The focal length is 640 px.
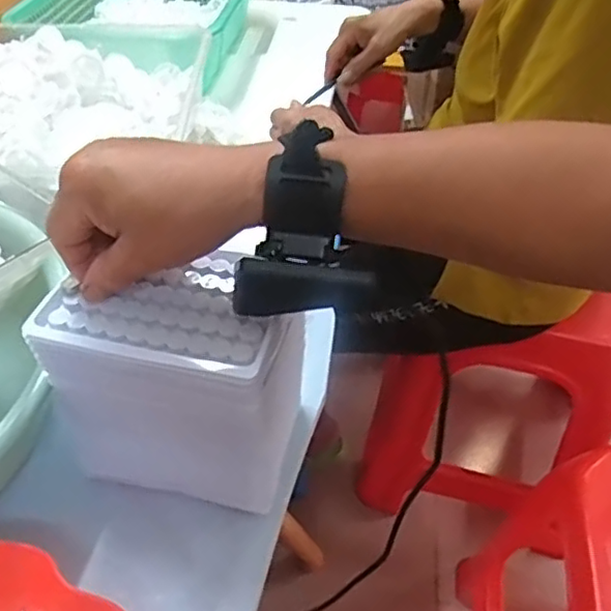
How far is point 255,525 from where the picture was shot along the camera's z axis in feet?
1.320

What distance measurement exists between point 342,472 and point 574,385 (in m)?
0.503

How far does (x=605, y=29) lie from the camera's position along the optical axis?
505mm

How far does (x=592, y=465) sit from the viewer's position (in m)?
0.732

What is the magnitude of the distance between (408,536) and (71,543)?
789 mm

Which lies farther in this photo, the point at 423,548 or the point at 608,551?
the point at 423,548

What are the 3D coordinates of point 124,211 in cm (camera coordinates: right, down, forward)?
(-8.4, -4.3, 29.6)

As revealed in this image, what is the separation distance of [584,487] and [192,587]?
50.2cm

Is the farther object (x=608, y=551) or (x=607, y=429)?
(x=607, y=429)

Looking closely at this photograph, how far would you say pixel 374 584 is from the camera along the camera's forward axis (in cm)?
104.3

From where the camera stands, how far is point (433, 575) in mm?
1063

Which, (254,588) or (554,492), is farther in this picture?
(554,492)

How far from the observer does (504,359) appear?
0.915m

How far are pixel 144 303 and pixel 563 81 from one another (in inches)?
16.33

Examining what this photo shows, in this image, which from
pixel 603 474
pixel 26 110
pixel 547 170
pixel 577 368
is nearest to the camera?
pixel 547 170

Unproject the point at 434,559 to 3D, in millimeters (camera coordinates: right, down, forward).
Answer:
(216, 426, 1071)

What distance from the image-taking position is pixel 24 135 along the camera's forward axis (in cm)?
56.9

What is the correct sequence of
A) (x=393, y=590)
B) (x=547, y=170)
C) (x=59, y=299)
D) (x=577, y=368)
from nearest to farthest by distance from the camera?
(x=547, y=170), (x=59, y=299), (x=577, y=368), (x=393, y=590)

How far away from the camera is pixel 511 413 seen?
1380mm

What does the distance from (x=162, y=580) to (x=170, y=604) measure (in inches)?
0.61

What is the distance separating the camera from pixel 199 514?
412mm

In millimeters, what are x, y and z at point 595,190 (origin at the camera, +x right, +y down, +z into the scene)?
(122, -49, 270)

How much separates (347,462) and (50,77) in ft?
2.844
